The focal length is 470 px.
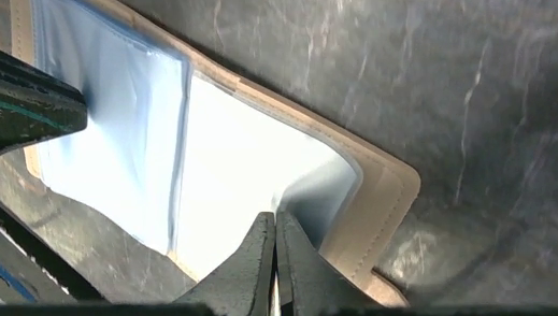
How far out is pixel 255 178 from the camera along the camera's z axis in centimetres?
15.1

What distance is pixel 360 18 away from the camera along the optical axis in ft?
0.36

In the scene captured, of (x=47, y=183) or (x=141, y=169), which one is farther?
(x=47, y=183)

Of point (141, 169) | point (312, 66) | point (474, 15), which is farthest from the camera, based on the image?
point (141, 169)

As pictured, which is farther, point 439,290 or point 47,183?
point 47,183

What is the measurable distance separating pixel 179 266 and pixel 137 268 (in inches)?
1.78

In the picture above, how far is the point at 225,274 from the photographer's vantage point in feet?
0.30

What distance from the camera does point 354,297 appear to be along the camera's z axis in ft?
0.27

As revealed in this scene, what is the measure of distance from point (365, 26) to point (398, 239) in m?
0.06

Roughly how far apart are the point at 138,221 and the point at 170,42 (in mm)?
86

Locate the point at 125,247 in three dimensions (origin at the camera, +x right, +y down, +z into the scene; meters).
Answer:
(-0.078, 0.045, 0.234)

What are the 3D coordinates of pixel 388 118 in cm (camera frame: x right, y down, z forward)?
(2.8, -1.0, 11.8)

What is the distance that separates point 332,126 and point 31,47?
0.455ft

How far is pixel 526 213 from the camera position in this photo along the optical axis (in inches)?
4.30

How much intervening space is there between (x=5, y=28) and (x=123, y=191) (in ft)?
0.28

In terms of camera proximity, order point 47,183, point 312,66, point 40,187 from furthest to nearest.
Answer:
1. point 40,187
2. point 47,183
3. point 312,66

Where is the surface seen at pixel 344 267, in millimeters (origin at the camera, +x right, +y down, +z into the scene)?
(21, 35, 147)

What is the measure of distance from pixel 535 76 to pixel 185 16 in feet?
0.31

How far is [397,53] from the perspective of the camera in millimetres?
108

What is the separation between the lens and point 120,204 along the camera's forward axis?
19.8 centimetres

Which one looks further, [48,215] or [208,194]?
[48,215]

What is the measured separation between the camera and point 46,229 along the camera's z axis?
28.1 cm

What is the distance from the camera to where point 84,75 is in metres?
0.17
